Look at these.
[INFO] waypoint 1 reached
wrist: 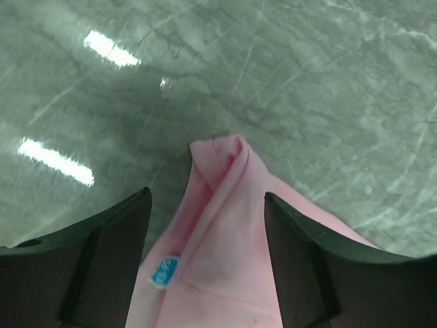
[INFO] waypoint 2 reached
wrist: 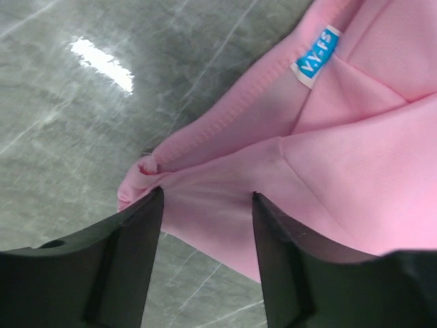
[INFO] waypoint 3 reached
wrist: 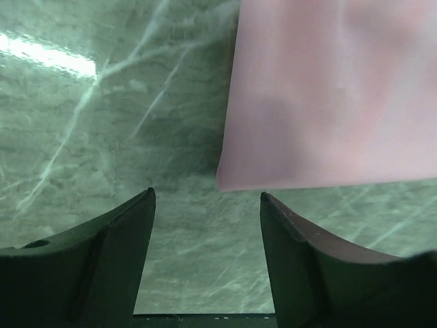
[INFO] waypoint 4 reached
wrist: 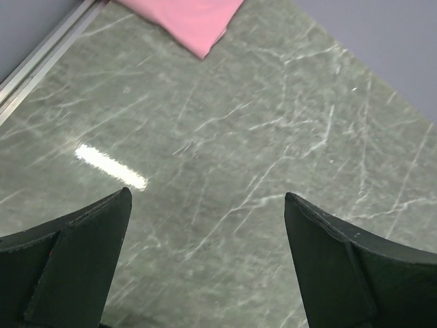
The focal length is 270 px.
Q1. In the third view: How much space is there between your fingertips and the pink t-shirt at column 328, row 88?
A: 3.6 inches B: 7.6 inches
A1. A

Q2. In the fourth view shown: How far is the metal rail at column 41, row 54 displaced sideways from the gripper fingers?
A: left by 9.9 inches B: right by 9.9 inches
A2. A

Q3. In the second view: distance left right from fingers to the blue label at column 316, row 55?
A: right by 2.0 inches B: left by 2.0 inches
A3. A

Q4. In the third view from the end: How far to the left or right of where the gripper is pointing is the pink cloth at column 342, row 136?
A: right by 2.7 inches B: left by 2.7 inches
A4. A

